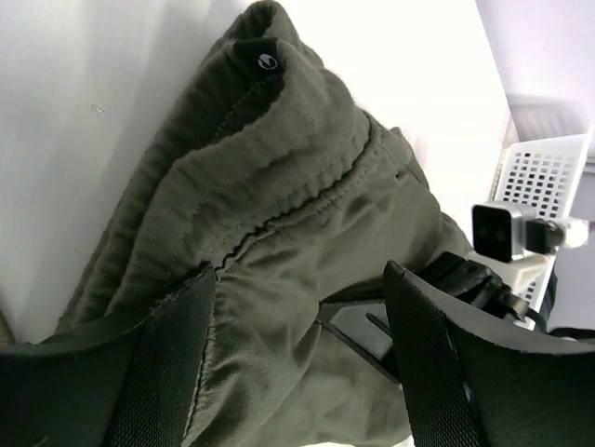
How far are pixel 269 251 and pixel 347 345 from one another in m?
0.121

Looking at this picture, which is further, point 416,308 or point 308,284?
point 308,284

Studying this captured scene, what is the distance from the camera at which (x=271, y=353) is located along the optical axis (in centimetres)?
16.9

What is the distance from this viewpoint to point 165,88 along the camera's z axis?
13.2cm

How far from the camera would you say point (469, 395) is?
0.075 metres

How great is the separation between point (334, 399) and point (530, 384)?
0.204 metres

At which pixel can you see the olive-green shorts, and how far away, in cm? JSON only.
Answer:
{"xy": [308, 251], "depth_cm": 17.0}

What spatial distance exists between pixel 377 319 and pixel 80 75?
0.197 metres

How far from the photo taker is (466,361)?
0.248 feet

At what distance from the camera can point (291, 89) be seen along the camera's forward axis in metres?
0.117

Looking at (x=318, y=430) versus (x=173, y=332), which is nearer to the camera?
(x=173, y=332)

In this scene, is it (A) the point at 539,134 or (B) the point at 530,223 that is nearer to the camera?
(B) the point at 530,223

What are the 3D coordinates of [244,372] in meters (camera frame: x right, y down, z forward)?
(-0.021, 0.061, 0.155)

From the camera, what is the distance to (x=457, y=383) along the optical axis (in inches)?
3.15

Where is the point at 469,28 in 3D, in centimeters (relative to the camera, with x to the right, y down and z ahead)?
(16.4, -18.6, 33.6)

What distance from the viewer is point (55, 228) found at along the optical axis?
0.116 m

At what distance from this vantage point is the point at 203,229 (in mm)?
127

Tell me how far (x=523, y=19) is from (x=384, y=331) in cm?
32.9
